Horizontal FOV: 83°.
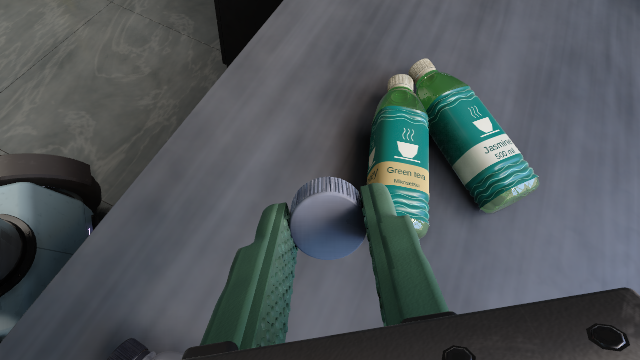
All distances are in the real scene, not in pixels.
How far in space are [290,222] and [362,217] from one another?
2.8cm

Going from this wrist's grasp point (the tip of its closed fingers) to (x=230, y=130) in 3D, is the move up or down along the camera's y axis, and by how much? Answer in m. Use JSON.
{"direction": "up", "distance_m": 0.072}

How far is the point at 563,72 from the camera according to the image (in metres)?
0.553

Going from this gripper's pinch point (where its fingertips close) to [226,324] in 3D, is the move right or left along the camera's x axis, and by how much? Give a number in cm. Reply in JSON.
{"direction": "left", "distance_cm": 2.7}

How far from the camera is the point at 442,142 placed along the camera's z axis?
431 millimetres

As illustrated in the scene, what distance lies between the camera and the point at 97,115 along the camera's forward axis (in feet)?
4.511

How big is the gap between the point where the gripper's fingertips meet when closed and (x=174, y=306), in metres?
0.247

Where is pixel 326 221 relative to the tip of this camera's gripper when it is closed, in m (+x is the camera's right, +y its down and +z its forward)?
(-0.001, 0.002, -0.012)

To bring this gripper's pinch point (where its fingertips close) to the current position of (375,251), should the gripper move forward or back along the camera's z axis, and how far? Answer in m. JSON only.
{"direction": "back", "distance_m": 0.048}

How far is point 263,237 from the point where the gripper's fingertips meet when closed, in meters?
0.035

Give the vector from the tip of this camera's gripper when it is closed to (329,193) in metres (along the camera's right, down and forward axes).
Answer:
(0.000, -0.009, -0.017)

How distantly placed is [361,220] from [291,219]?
2.7cm

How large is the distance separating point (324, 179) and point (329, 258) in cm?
3.2

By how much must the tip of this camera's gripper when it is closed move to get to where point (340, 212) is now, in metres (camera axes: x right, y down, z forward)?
(0.004, -0.002, -0.014)

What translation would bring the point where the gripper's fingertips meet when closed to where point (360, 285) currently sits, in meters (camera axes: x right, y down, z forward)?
(0.037, 0.091, 0.211)

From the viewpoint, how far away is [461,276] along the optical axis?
38.2 cm

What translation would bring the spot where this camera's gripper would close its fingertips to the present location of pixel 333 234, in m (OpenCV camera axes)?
(0.002, 0.007, -0.010)

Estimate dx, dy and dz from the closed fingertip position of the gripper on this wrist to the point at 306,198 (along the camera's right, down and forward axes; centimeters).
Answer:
(-0.8, -0.7, -1.6)

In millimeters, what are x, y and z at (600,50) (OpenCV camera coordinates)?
(456, -210, 590)

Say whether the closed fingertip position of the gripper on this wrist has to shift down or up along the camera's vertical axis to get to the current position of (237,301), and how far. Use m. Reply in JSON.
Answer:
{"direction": "down", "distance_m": 0.018}
